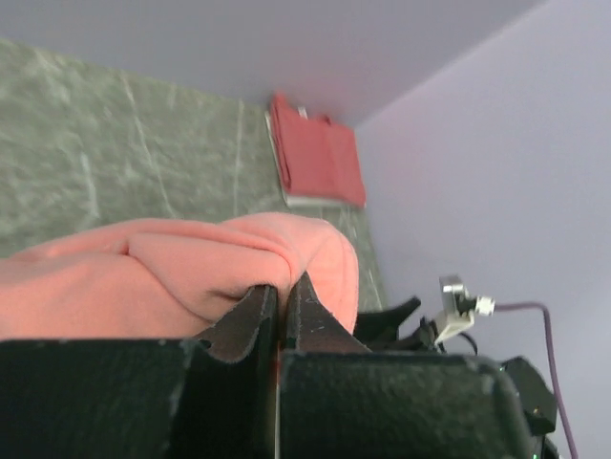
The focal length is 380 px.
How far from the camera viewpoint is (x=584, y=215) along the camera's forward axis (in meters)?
0.651

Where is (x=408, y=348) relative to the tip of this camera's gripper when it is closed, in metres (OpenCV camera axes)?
(0.113, 0.102, 0.234)

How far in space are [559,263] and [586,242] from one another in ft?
0.185

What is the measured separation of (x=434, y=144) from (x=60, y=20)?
0.734m

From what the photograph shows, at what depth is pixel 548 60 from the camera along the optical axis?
0.686 meters

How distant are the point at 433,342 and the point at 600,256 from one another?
0.449 metres

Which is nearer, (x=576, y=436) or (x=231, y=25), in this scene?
(x=231, y=25)

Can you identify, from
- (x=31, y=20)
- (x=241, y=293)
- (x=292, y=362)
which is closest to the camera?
(x=292, y=362)

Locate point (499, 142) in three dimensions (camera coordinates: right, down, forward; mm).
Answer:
(397, -180, 752)

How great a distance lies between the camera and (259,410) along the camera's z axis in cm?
6.5

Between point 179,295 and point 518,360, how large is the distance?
37.5 centimetres

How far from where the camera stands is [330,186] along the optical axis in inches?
32.69

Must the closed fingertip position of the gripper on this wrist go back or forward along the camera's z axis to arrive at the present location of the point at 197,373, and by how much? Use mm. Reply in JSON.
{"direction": "back", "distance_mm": 110}

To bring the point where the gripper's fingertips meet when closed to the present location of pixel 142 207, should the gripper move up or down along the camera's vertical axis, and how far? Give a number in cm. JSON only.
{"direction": "up", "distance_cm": 5.7}

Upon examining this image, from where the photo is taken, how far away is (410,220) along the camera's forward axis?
0.904 metres

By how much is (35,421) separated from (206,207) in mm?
660

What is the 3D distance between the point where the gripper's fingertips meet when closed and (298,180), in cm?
62.8

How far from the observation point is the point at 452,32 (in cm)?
72.2

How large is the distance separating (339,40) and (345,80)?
133 millimetres

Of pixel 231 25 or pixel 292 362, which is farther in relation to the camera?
pixel 231 25

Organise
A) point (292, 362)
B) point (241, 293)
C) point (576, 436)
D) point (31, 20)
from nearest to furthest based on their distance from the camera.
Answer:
1. point (292, 362)
2. point (241, 293)
3. point (31, 20)
4. point (576, 436)

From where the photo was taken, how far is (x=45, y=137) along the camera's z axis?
52.7 cm

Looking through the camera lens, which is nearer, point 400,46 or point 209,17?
point 209,17

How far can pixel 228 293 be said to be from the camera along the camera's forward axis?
0.440 ft

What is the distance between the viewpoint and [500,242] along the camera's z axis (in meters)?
0.755

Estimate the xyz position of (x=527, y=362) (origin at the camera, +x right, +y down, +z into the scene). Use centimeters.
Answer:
(23.2, 13.6, 38.4)

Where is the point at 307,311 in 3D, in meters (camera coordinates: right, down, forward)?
(0.001, 0.021, 0.098)
